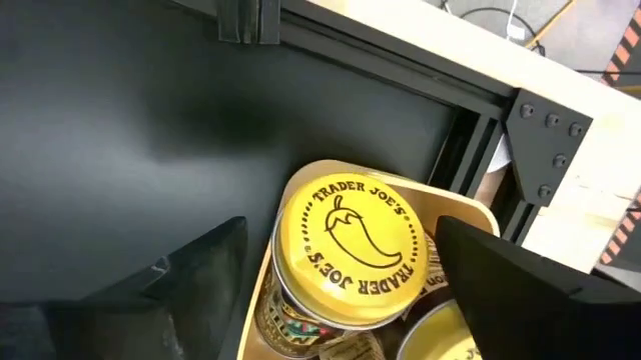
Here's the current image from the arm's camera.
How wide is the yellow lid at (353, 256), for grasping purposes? approximately 4.5 cm
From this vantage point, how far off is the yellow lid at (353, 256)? approximately 9.2 cm
